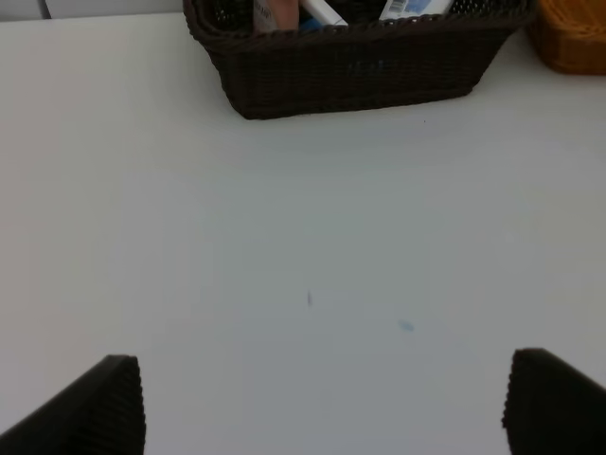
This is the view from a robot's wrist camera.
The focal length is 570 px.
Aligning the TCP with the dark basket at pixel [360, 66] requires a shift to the right.
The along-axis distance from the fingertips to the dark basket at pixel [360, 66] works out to 14.7 in.
